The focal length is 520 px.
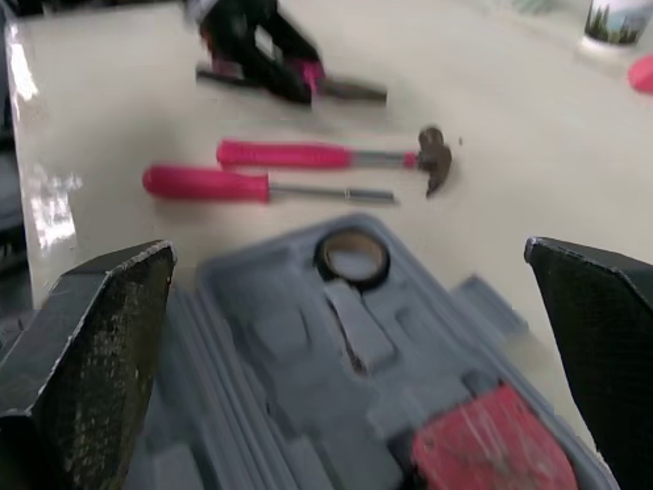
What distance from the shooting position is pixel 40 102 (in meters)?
0.45

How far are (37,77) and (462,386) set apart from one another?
0.48 meters

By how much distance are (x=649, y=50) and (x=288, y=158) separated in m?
0.49

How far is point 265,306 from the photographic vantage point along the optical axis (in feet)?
0.93

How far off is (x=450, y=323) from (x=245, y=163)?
0.631 ft

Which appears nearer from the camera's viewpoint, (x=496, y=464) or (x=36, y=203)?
(x=496, y=464)

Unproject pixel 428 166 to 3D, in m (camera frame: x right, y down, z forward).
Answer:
(0.076, -0.059, 0.390)

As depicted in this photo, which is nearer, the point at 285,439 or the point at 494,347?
the point at 285,439

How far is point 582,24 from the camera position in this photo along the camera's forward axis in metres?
0.66

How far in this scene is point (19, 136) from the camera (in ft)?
1.35

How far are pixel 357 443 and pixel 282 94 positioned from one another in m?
0.29

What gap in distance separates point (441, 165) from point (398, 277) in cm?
12.3

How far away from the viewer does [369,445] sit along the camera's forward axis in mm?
230

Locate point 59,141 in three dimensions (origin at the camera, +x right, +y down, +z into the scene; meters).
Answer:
(-0.218, -0.084, 0.406)

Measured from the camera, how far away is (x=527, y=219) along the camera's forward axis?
359 millimetres

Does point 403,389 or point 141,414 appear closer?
point 141,414

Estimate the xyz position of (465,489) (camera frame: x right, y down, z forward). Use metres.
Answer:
(0.054, 0.096, 0.208)

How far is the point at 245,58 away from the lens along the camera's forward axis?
15.18 inches

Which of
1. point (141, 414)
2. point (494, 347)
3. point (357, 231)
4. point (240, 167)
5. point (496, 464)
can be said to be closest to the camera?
point (141, 414)

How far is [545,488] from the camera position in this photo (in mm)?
210

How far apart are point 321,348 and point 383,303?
45mm

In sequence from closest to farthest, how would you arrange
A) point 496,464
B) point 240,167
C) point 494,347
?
point 496,464, point 494,347, point 240,167

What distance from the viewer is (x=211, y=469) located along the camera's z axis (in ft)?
0.69
